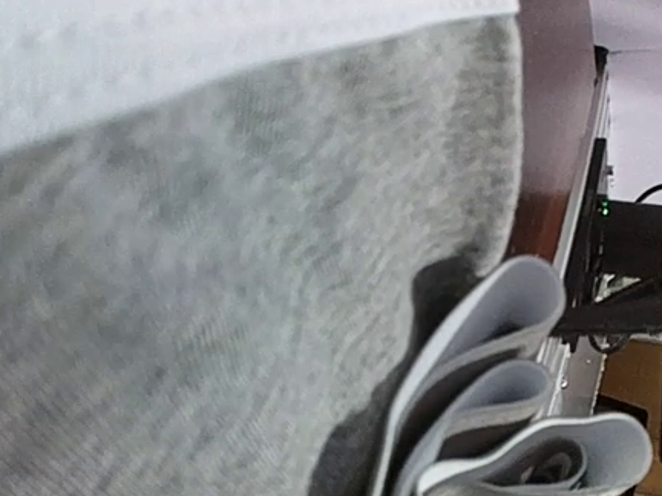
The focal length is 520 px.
Point (538, 48) lies at roughly 219 millimetres from the camera.
In this photo, of point (583, 92) and point (494, 320), the more distant one is point (583, 92).
The photo places point (603, 323) at a depth of 107 millimetres.
By my estimate, point (506, 287) is 92 millimetres from the camera.
Along the camera's viewing axis, point (635, 74) is 481 millimetres out.
From where the picture was taken, point (481, 378) is about 87 millimetres away.
